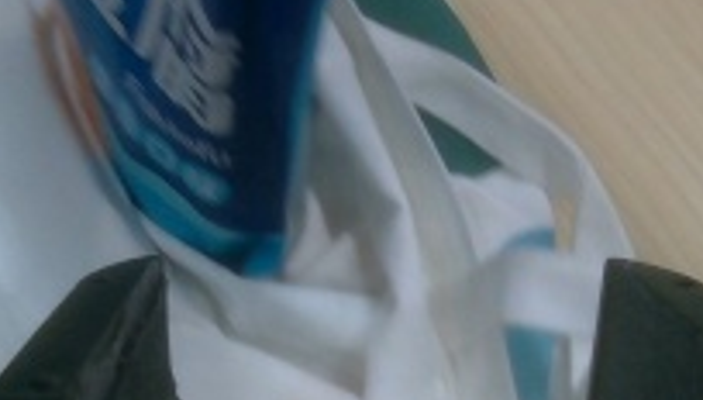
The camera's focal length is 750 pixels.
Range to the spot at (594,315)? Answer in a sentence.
Along the camera's viewing axis, the spot at (594,315) is 212 millimeters out.
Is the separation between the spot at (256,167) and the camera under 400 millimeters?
yes
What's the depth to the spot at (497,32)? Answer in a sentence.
The camera's distance to the spot at (497,32) comes out to 365 millimeters.
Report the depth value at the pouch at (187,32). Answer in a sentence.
The distance from the camera to the pouch at (187,32) is 171 millimeters.
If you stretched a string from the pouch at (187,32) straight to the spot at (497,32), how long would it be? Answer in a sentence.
In the real scene, the pouch at (187,32) and the spot at (497,32) are separated by 225 millimeters, point to point.
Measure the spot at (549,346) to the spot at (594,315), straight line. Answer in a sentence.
The segment joining the spot at (549,346) and the spot at (594,315) has a length of 51 millimeters.
